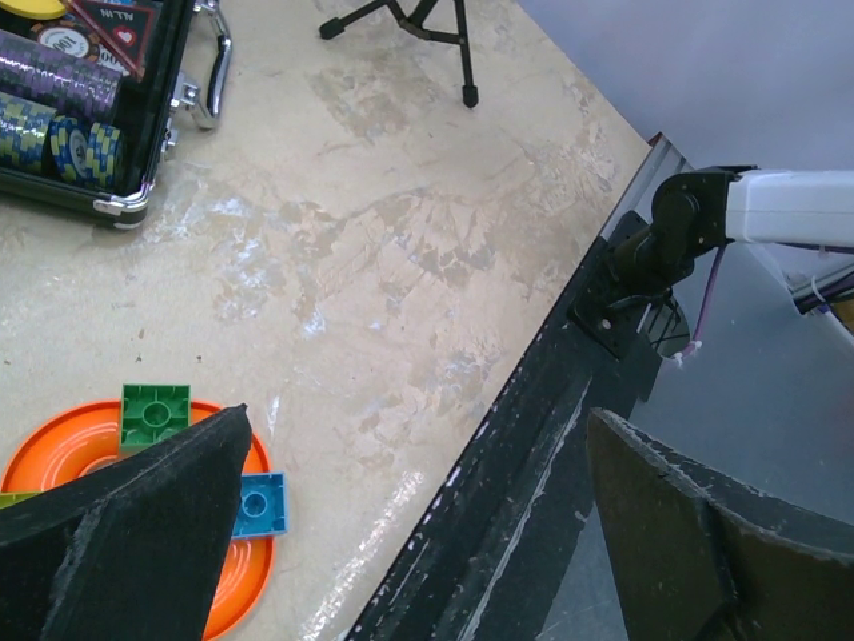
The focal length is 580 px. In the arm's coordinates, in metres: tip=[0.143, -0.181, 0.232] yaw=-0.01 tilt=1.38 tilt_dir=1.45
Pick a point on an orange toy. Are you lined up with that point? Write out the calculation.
Orange toy: at (67, 448)
Spot straight below the gripper: (231, 539)
Gap right in the image ≈ -0.089 m
Gap up in the image ≈ 0.035 m
Image right, in the arm's axes = (cos(yaw), sin(yaw)) = (cos(-0.01), sin(-0.01)) = (1.000, -0.010)
Image up, in the arm's axes = (-sin(yaw), cos(yaw)) = (0.010, 1.000)
Move = gap right × image right + gap up × image up = -0.089 × (1.000, -0.010) + 0.035 × (0.010, 1.000) = (-0.089, 0.036) m
Target = tip + move = (0.143, -0.181) + (-0.089, 0.036) = (0.054, -0.145) m
Distance to move = √((-0.089)² + 0.036²) = 0.096 m
Lined up (within 0.02 m)? 0.096 ≥ 0.02, so no
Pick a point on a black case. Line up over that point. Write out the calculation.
Black case: at (154, 96)
Spot straight below the gripper: (231, 539)
Gap right in the image ≈ -0.103 m
Gap up in the image ≈ 0.252 m
Image right, in the arm's axes = (cos(yaw), sin(yaw)) = (cos(-0.01), sin(-0.01)) = (1.000, -0.010)
Image up, in the arm's axes = (-sin(yaw), cos(yaw)) = (0.010, 1.000)
Move = gap right × image right + gap up × image up = -0.103 × (1.000, -0.010) + 0.252 × (0.010, 1.000) = (-0.100, 0.253) m
Target = tip + move = (0.143, -0.181) + (-0.100, 0.253) = (0.043, 0.072) m
Distance to move = √((-0.100)² + 0.253²) = 0.272 m
Lined up before the move (within 0.02 m)? 0.272 ≥ 0.02, so no
